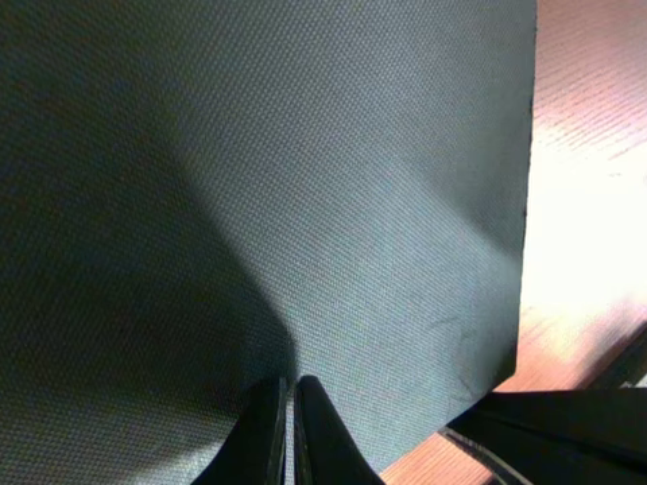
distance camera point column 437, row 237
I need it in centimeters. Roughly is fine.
12 centimeters
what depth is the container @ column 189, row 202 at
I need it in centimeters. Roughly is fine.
8 centimeters
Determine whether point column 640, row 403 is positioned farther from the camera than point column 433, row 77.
Yes
